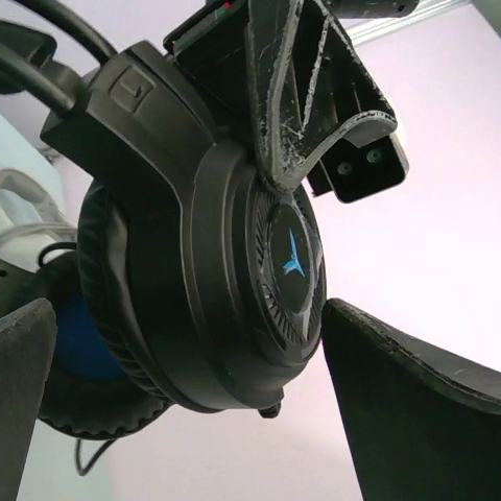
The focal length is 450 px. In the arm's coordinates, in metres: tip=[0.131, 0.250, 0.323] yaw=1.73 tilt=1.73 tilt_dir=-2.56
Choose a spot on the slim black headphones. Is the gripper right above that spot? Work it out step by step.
Slim black headphones: at (185, 292)
Spot straight below the gripper: (185, 305)
Offset right in the picture: about -0.016 m
Offset up in the picture: about -0.024 m, after correcting for the viewing angle (in raw pixels, the point is above the landing spot)
Picture right, in the arm's axes = (cos(yaw), sin(yaw)) = (cos(1.73), sin(1.73)) = (-0.159, 0.987)
Picture up, in the arm's axes = (-sin(yaw), cos(yaw)) = (-0.987, -0.159)
Move = offset right * picture right + offset up * picture up = -0.016 * (-0.159, 0.987) + (-0.024) * (-0.987, -0.159) = (0.026, -0.012) m
Goal = tip + move = (0.131, 0.250) + (0.026, -0.012) = (0.157, 0.238) m
Distance to move = sqrt(0.026^2 + (-0.012)^2) = 0.029 m
Lined up (within 0.02 m)? 0.029 >= 0.02, so no
